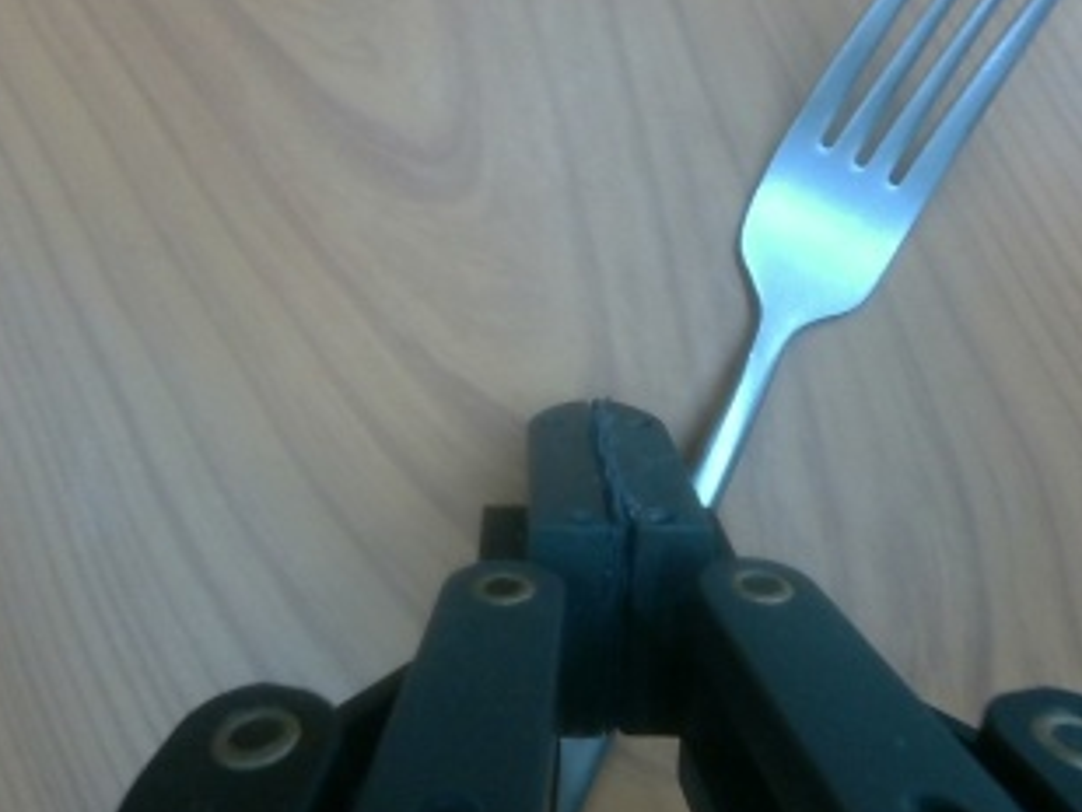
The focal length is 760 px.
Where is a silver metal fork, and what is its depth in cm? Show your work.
Pixel: (849, 187)
Edges: (765, 173), (892, 254)
Size in the image = sqrt((892 - 765)^2 + (254 - 173)^2) = 151 px
True size ≈ 2.4 cm
Depth = focal length * true size / size in the image = 760 * 2.4 / 151 = 12.1 cm
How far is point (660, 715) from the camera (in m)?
0.08
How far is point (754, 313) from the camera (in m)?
0.12
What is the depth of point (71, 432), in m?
0.11
